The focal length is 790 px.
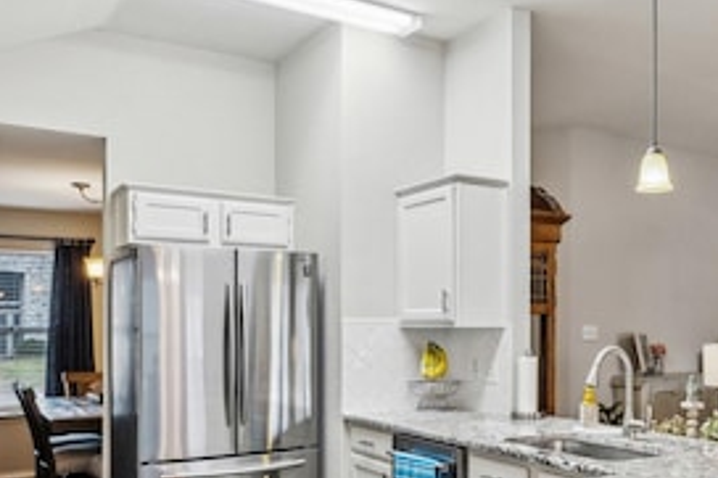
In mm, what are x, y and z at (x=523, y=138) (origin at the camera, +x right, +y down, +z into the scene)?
(892, -529, 4180)

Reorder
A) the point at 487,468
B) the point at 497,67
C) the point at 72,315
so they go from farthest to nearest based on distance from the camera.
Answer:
1. the point at 72,315
2. the point at 497,67
3. the point at 487,468

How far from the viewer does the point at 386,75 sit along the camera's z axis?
4550 millimetres

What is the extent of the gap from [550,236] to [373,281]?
190cm

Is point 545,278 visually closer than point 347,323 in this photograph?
No

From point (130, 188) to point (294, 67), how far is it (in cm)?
126

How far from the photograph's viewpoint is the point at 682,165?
7.23 meters

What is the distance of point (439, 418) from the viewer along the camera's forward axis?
396cm

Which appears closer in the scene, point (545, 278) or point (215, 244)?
point (215, 244)

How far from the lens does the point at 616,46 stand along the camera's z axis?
459 centimetres

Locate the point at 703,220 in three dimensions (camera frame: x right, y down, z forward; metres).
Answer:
(3.36, -0.19, 7.30)

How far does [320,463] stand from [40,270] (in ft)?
17.0

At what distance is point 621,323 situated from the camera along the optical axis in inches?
263

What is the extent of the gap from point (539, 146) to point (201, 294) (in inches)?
145

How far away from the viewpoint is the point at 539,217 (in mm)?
5648

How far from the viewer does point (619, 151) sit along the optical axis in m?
6.83

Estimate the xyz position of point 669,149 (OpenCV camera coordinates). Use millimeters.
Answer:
(2937, -851, 7178)

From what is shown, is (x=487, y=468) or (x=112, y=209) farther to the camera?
(x=112, y=209)

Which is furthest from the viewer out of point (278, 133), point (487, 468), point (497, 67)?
point (278, 133)

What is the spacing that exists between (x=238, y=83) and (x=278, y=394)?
6.61ft

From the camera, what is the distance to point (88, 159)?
19.3ft

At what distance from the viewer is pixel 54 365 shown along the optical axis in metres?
8.46

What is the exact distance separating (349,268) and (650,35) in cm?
214
